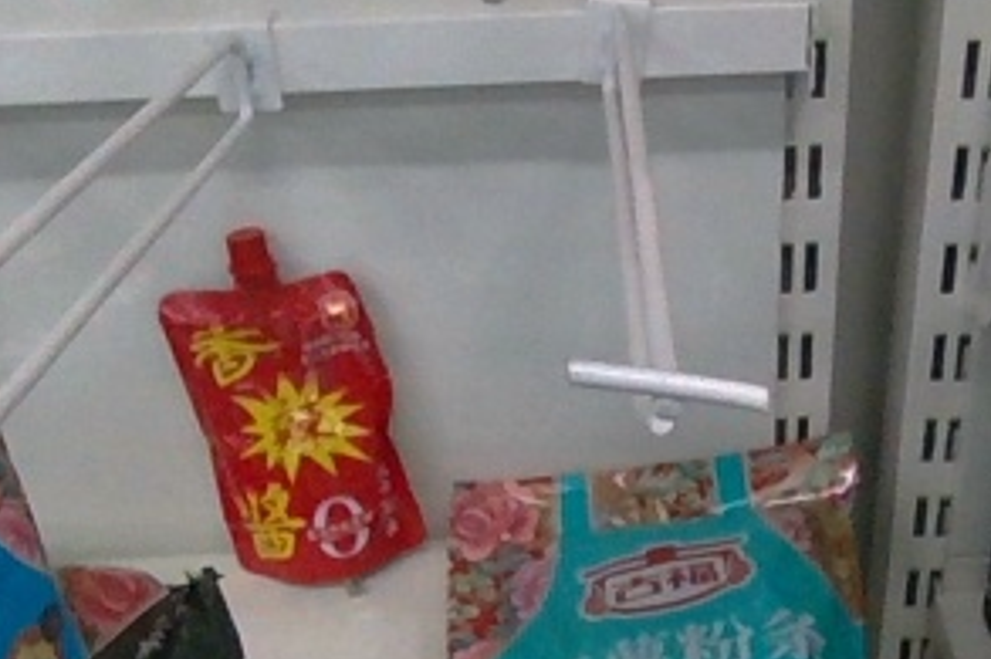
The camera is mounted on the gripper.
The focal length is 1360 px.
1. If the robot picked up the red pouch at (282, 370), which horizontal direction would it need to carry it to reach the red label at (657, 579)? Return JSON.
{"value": "right"}
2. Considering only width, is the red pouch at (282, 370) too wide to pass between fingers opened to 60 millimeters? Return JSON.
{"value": true}
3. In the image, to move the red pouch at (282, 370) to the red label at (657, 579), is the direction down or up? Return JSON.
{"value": "down"}
